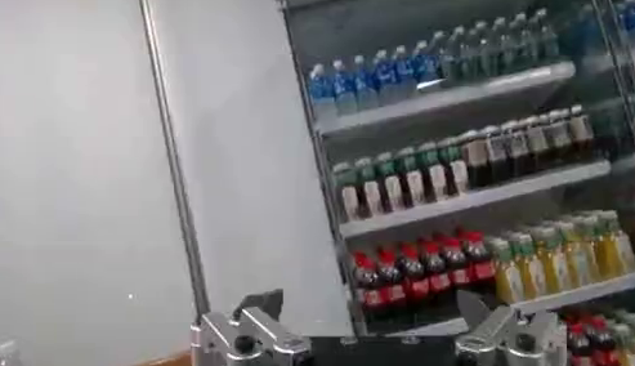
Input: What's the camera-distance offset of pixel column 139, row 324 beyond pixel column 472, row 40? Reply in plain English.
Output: In this image, pixel column 139, row 324 is behind pixel column 472, row 40 by roughly 1.6 feet.
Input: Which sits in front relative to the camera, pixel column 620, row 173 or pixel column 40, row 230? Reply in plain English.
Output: When pixel column 620, row 173 and pixel column 40, row 230 are compared by distance to the camera, the closer is pixel column 620, row 173.
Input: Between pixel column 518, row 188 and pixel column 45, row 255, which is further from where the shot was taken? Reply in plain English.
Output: As for pixel column 45, row 255 and pixel column 518, row 188, the farther away is pixel column 45, row 255.
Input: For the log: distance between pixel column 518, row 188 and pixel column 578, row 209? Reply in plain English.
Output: The 3D distance between pixel column 518, row 188 and pixel column 578, row 209 comes to 1.4 feet.
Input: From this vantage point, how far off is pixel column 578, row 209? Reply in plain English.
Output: In camera coordinates, pixel column 578, row 209 has a depth of 5.0 feet.
